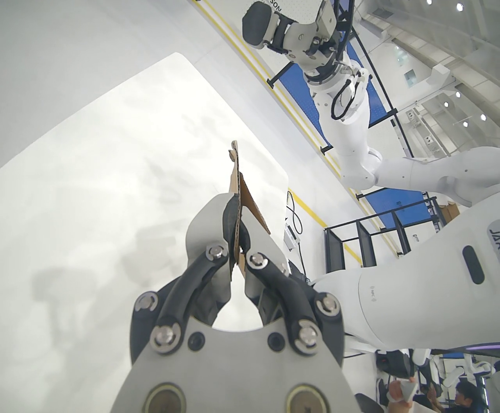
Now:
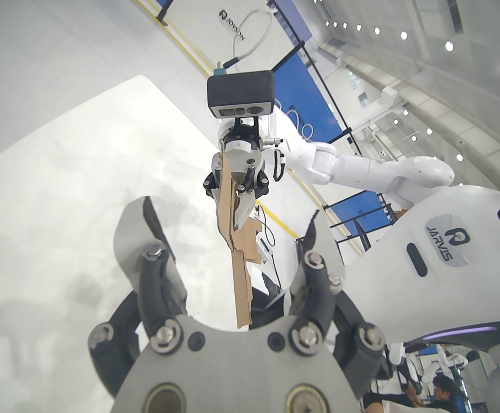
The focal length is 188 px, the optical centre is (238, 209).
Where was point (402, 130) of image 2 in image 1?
[453, 114]
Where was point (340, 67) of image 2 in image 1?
[385, 40]
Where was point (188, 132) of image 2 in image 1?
[222, 113]
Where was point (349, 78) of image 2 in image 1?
[396, 53]
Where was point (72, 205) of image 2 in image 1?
[114, 187]
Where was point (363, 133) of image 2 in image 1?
[408, 115]
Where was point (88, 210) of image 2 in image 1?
[129, 192]
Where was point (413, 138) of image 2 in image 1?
[464, 124]
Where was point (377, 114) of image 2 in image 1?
[425, 95]
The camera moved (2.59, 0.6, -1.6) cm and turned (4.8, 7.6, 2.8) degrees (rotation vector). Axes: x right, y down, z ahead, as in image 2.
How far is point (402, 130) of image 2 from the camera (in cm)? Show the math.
In image 1: (453, 114)
Lens distortion: too large to triangulate
Depth by eye ~ 454.2 cm
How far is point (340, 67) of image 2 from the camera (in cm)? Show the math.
In image 1: (385, 40)
Lens distortion: too large to triangulate
Depth by eye ~ 494.3 cm
